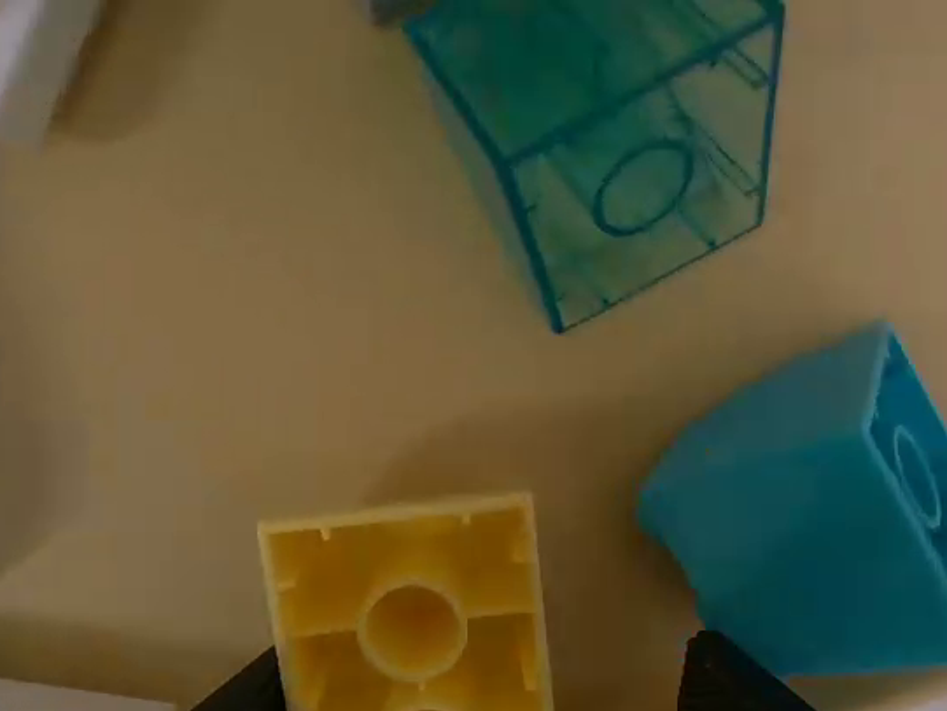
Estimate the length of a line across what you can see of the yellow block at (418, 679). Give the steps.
Physical span ≈ 3.1 cm
Endpoints: (285, 694), (546, 665)
Span in the image = √((546 - 285)² + (694 - 665)²) = 263 px
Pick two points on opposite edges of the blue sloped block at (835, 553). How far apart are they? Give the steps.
Physical span ≈ 4.1 cm
Endpoints: (745, 386), (898, 670)
Span in the image = √((898 - 745)² + (670 - 386)²) = 323 px
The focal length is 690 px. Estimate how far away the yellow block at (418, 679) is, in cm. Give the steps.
Distance from the camera = focal length · physical span / span in the image = 690 · 3.1 / 263 = 8.1 cm
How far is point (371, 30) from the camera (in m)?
0.09
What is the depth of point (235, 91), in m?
0.09
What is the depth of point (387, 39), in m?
0.09
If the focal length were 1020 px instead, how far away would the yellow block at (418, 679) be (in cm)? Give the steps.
Distance from the camera = focal length · physical span / span in the image = 1020 · 3.1 / 263 = 12.0 cm
